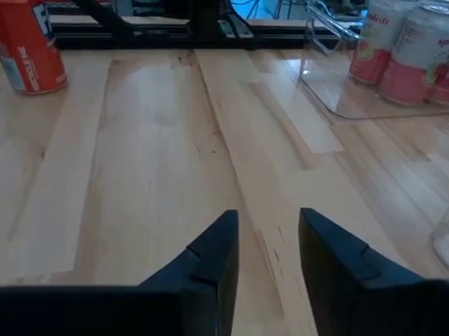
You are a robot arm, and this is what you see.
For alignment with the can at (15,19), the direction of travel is left.
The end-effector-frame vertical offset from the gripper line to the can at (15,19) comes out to 3.7 in up.
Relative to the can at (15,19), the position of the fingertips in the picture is lower.
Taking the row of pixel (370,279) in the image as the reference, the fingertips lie above it.
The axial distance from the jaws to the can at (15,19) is 10.4 in.
